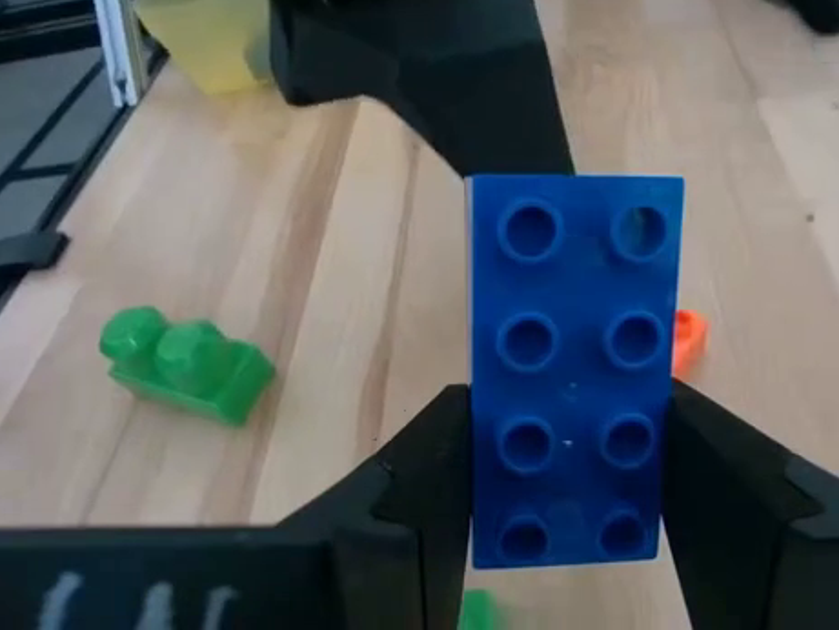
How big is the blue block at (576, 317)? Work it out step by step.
Actual span ≈ 5.8 cm
Opposite edges: (576, 177), (576, 563)
Apparent span = 563 - 177 = 386 px
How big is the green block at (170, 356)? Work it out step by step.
Actual span ≈ 6.6 cm
Opposite edges: (101, 335), (264, 386)
Apparent span = √((264 - 101)² + (386 - 335)²) = 171 px
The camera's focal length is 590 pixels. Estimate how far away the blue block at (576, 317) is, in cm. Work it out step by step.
Distance from the camera = focal length · actual span / apparent span = 590 · 5.8 / 386 = 8.9 cm
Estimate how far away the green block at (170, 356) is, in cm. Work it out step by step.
Distance from the camera = focal length · actual span / apparent span = 590 · 6.6 / 171 = 22.8 cm
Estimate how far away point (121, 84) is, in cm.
43.6
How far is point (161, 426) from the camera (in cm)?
24.9
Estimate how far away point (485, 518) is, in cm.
8.9
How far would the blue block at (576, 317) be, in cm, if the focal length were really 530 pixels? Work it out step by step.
Distance from the camera = focal length · actual span / apparent span = 530 · 5.8 / 386 = 8.0 cm
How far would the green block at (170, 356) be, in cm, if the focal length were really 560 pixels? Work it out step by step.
Distance from the camera = focal length · actual span / apparent span = 560 · 6.6 / 171 = 21.6 cm
